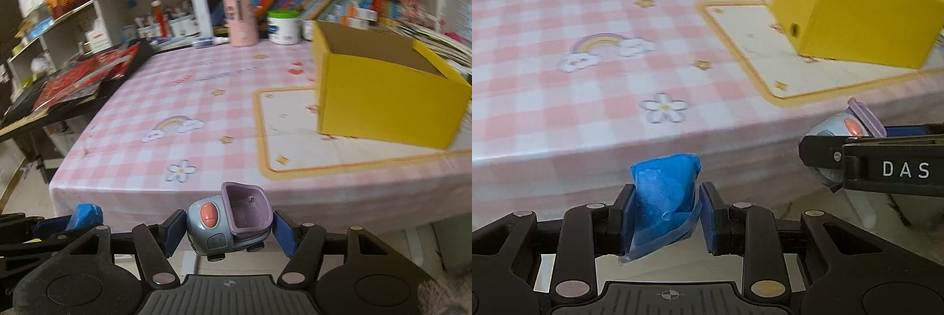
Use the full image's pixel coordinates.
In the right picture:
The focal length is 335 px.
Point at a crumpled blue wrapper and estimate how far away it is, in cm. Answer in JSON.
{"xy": [665, 200], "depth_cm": 13.5}
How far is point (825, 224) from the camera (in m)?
0.087
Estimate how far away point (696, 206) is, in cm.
13.8
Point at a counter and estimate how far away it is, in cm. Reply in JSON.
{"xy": [527, 34], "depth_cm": 35.0}
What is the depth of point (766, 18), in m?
0.441
